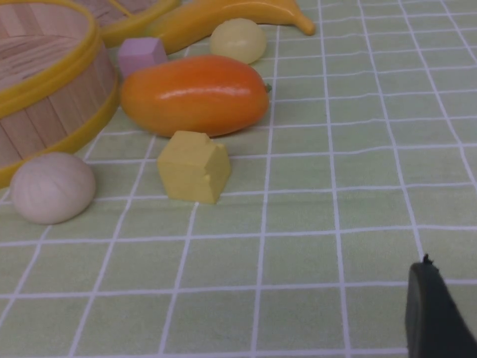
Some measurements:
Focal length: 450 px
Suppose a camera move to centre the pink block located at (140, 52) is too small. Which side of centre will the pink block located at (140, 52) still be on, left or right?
Left
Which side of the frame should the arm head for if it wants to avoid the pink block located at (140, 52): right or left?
Right
